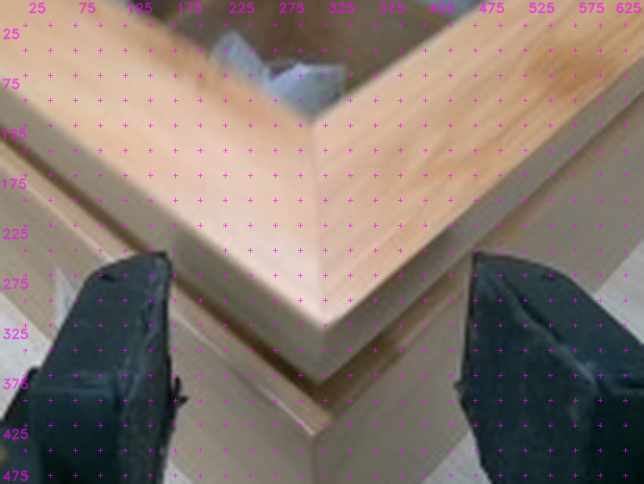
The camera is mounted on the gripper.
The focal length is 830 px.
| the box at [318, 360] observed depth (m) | 0.092 |
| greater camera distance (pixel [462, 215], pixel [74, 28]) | pixel [74, 28] |
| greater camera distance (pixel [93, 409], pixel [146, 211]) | pixel [146, 211] |
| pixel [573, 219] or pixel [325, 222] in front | pixel [325, 222] |
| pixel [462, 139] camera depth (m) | 0.100 |
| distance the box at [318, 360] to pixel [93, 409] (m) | 0.031 |
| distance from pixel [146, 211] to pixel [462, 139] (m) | 0.038 |
